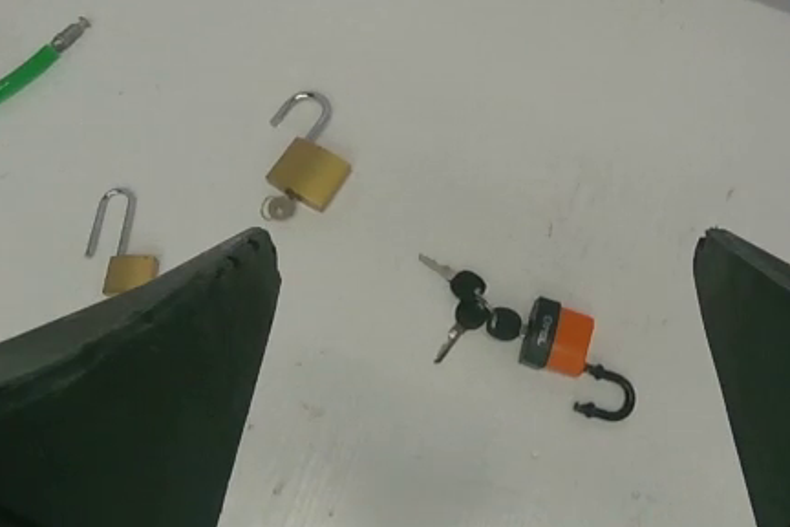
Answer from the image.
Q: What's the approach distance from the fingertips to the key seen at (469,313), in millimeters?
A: 150 mm from the fingertips.
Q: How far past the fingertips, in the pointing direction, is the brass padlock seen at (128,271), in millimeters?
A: I'd say 161 mm.
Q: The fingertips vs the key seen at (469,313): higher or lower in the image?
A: The fingertips are higher in the image.
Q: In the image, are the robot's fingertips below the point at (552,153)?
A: Yes.
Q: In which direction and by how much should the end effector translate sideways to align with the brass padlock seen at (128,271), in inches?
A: Best guess: 9.6 in to the left.
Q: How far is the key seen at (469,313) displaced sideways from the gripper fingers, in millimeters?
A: Estimate: 17 mm to the left.
